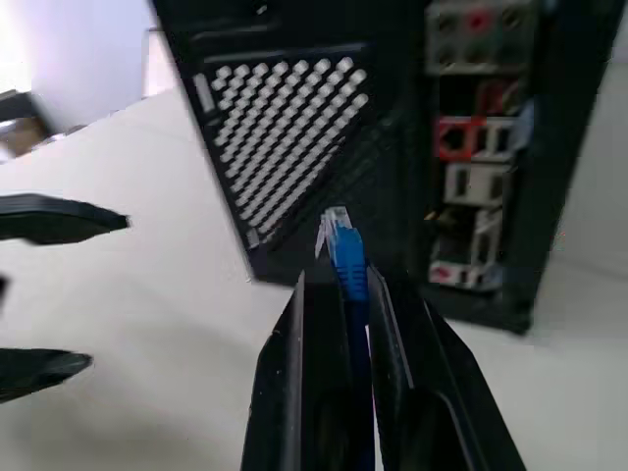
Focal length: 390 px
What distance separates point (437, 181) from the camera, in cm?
Along the camera's viewing axis, point (437, 181) is 18.4 centimetres out.

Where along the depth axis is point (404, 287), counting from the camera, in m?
In this image, the depth of point (404, 287) is roughly 0.075 metres.

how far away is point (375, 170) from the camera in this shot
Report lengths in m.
Measured from the camera, point (375, 170) is 0.192 metres away.

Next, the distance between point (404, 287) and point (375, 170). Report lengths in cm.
Point (404, 287) and point (375, 170) are 12.6 centimetres apart.

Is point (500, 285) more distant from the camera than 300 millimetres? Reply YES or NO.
NO

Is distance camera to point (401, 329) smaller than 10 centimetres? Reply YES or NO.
YES

